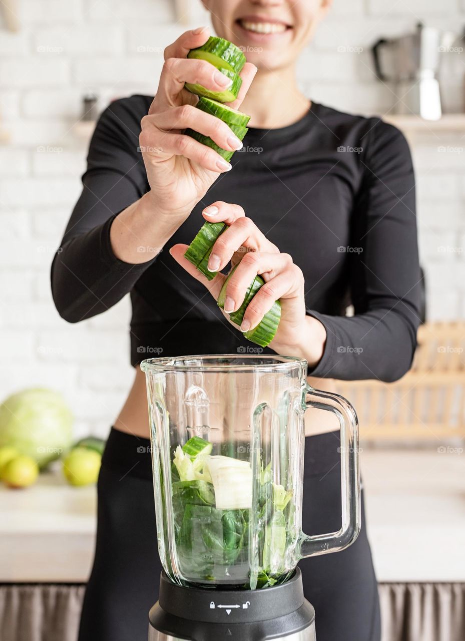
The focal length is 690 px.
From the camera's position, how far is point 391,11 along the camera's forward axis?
5.44 ft

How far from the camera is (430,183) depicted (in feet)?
5.54

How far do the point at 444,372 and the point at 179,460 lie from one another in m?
1.24

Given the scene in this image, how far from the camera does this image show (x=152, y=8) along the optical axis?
165 centimetres

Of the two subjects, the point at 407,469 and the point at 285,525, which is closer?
the point at 285,525

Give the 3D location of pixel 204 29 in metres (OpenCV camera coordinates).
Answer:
(-0.02, -0.20, 0.47)

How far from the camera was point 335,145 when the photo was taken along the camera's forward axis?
848 mm

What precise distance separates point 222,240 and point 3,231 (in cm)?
135

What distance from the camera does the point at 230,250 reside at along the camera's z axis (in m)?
0.50

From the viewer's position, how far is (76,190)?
5.62 ft

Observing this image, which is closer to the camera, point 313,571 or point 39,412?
point 313,571

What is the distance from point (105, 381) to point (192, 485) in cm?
132

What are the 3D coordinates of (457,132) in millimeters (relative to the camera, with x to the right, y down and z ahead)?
(543, -452, 1667)

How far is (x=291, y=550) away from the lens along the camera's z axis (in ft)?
1.57

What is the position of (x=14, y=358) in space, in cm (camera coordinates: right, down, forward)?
(-55, 10, 174)

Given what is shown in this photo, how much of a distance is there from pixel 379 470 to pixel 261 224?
0.85m

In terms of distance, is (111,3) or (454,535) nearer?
(454,535)

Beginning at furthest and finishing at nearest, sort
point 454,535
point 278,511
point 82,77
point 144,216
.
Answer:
point 82,77, point 454,535, point 144,216, point 278,511

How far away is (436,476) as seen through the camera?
1.41 metres

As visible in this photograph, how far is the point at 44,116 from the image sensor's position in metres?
1.70

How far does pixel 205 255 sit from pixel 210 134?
9cm

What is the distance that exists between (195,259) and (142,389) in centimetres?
30

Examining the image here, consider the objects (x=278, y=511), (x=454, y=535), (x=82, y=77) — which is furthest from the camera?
(x=82, y=77)
